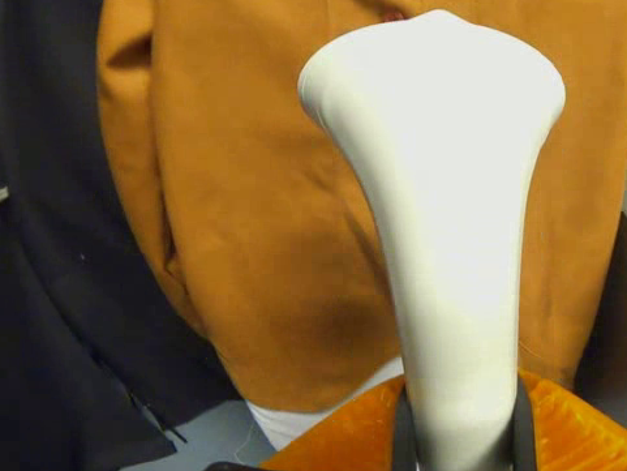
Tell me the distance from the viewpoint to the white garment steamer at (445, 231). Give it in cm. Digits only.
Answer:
10.3
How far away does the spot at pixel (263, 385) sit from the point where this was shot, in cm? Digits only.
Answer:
40.1
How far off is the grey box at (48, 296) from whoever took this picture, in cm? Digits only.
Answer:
Grey box not visible
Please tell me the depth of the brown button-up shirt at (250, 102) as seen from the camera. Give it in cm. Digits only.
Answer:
28.1
